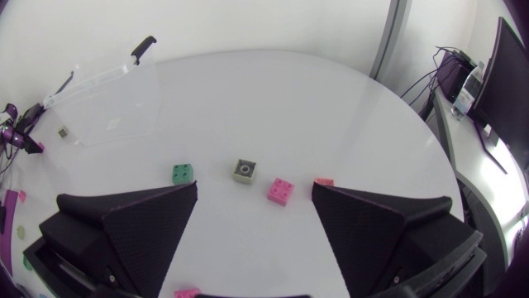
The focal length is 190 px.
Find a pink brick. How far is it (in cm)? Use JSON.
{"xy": [282, 189], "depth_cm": 27.3}
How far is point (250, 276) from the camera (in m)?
0.204
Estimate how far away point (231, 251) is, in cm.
22.7
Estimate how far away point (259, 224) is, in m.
0.254
